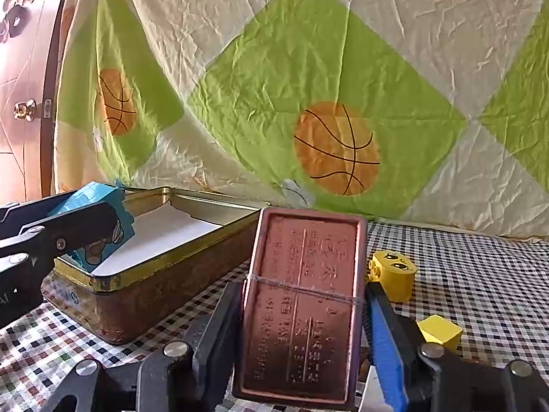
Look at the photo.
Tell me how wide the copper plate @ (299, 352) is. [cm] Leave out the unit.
4.1
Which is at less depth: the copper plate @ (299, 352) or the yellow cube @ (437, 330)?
copper plate
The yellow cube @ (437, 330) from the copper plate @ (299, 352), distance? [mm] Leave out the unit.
142
